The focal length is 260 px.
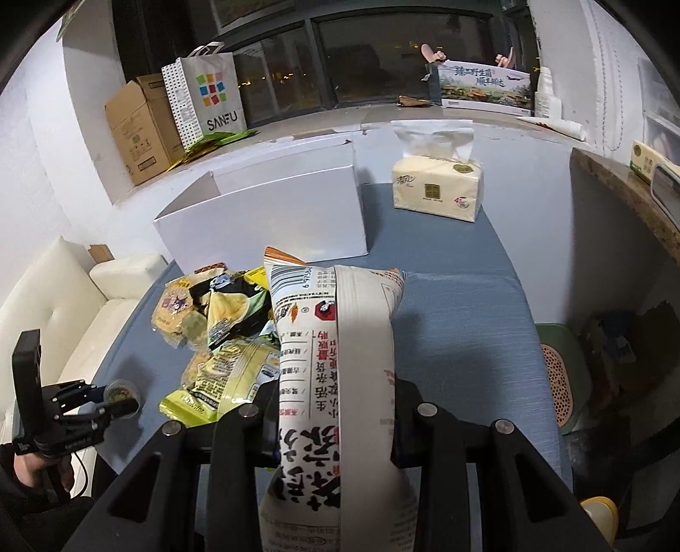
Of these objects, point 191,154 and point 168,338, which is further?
point 191,154

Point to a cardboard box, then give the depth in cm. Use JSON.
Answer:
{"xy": [140, 128], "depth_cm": 56.9}

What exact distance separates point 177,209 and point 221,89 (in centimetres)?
77.8

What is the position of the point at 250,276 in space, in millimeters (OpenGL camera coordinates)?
(-94, 19, -279)

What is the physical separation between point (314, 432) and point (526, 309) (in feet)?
0.85

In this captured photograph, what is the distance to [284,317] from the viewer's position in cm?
10.0

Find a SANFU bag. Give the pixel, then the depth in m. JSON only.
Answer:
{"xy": [208, 94], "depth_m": 0.666}

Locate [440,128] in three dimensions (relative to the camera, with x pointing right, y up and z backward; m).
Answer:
(0.146, 0.227, -0.286)

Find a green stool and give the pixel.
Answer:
[561,370]

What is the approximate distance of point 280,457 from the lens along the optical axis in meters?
0.07

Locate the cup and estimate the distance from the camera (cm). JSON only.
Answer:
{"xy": [119, 391], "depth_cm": 20.3}

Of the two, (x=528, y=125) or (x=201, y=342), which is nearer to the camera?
(x=201, y=342)

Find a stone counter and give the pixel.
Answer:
(631,190)

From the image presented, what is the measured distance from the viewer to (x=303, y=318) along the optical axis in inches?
3.93

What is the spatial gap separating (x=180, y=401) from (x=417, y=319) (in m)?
0.22

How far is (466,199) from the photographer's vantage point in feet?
1.04

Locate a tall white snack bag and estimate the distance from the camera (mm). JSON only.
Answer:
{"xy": [336, 323], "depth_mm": 100}

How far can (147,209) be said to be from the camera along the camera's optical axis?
656mm

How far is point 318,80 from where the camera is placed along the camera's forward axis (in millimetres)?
751

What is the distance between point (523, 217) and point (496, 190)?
0.10 meters

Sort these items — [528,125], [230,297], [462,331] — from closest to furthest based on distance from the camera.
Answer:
[462,331], [230,297], [528,125]

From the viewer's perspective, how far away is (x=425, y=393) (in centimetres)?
19.1

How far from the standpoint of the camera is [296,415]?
7.5cm
